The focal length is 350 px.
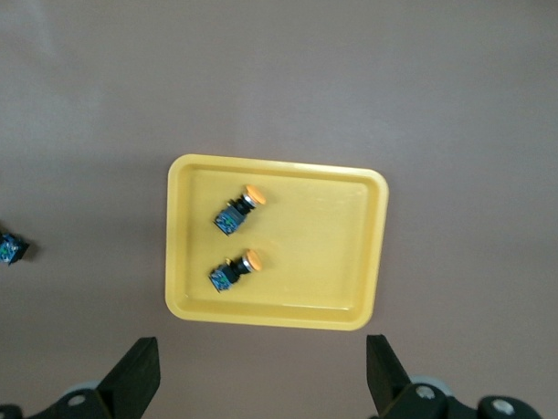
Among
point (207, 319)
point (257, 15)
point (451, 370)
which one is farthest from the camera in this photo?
point (451, 370)

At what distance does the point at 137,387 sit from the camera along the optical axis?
5.03 inches

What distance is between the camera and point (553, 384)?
0.61m

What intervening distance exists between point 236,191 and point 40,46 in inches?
14.12

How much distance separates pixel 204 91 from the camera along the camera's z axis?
53.9 cm

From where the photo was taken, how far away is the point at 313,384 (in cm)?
61.3

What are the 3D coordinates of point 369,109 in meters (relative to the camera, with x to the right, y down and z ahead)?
(0.139, -0.154, 0.541)

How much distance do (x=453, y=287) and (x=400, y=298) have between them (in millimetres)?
91

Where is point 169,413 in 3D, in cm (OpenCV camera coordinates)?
(-19.4, 36.1, 62.2)

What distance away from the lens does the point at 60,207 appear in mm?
566

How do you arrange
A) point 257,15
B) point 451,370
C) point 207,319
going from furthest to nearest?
1. point 451,370
2. point 207,319
3. point 257,15

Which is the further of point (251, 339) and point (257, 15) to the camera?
point (251, 339)

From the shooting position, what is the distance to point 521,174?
55.4 centimetres

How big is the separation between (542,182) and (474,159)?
121mm

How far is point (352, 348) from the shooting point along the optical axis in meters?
0.60

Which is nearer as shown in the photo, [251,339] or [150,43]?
[150,43]

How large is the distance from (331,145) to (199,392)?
481 mm

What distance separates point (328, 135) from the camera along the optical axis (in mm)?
547

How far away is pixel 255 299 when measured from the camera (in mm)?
592

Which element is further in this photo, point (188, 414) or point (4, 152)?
point (188, 414)

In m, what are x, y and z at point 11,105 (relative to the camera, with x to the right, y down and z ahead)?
(-0.406, -0.158, 0.541)

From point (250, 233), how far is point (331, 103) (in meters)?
0.24

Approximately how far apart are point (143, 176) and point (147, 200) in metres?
0.04
